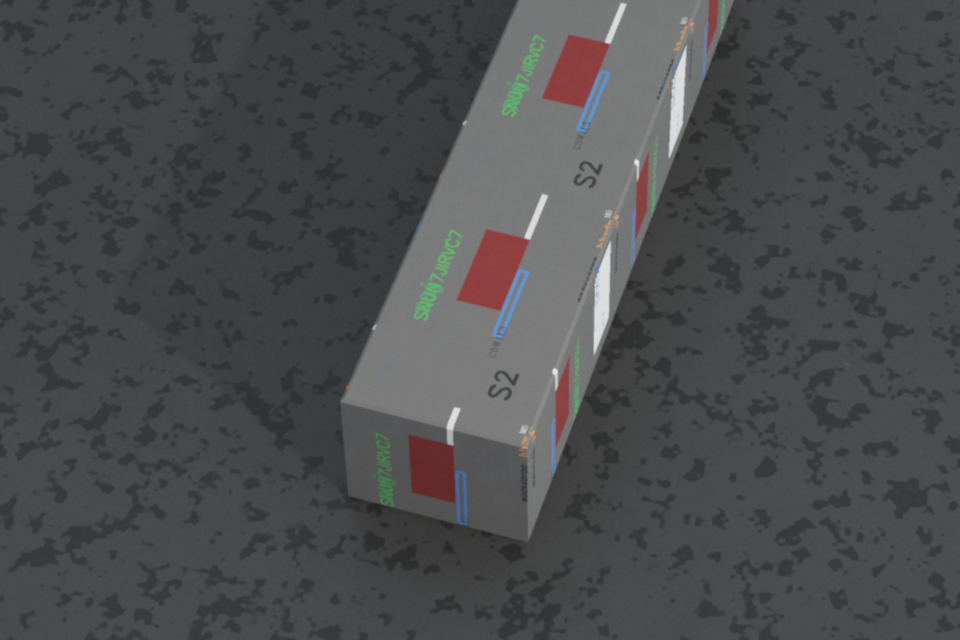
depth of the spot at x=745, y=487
around 28.2 inches
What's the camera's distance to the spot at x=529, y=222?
around 28.3 inches
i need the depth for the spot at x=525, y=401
around 27.0 inches
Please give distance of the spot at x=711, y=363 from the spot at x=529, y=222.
around 2.3 inches
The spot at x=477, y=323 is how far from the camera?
around 27.5 inches
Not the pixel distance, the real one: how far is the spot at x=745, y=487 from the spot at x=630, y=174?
around 3.1 inches
